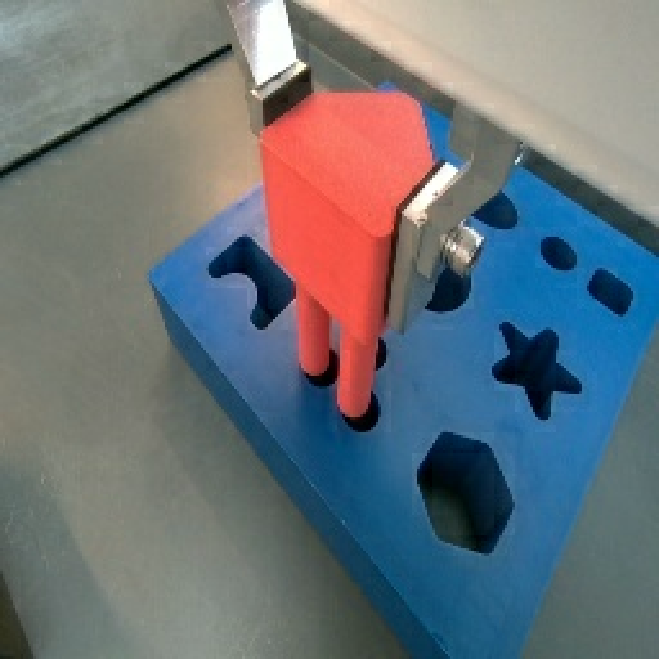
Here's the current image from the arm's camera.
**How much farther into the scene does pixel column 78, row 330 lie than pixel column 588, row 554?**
2.3 inches

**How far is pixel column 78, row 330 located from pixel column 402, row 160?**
9.9 inches

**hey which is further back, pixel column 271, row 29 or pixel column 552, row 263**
Pixel column 552, row 263

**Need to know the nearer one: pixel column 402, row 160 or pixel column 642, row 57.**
Pixel column 642, row 57

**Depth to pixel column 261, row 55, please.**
4.9 inches

